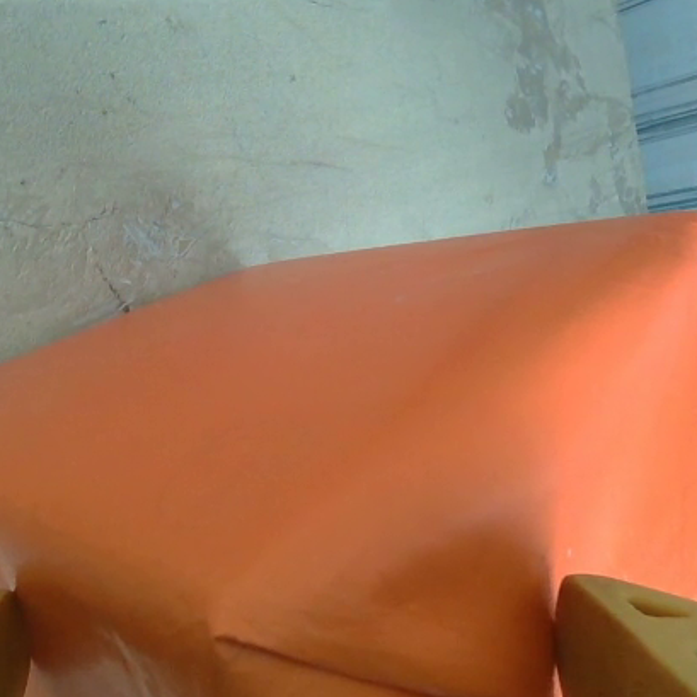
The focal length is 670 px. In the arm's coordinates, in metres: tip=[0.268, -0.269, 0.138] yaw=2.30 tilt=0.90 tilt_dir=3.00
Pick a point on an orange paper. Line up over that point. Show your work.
Orange paper: pixel (285, 505)
Spot straight below the gripper: (281, 611)
Error right in the image ≈ -0.014 m
Error up in the image ≈ 0.018 m
Image right, in the arm's axes = (cos(yaw), sin(yaw)) = (cos(2.30), sin(2.30)) = (-0.666, 0.746)
Image up, in the arm's axes = (-sin(yaw), cos(yaw)) = (-0.746, -0.666)
Move = error right × image right + error up × image up = -0.014 × (-0.666, 0.746) + 0.018 × (-0.746, -0.666) = (-0.004, -0.022) m
Goal = tip + move = (0.268, -0.269) + (-0.004, -0.022) = (0.264, -0.291) m
Distance to move = √((-0.004)² + (-0.022)²) = 0.022 m
Lined up before the move (within 0.02 m)? 0.022 ≥ 0.02, so no
